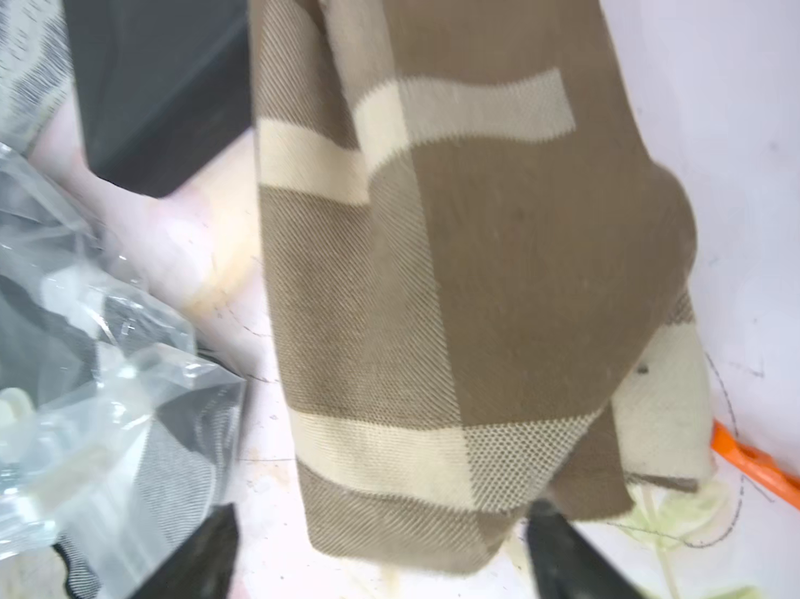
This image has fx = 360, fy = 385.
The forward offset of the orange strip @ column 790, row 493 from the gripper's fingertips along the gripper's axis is 3.2 centimetres.
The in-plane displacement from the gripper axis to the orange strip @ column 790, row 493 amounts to 15.2 centimetres to the right and 2.7 centimetres down.
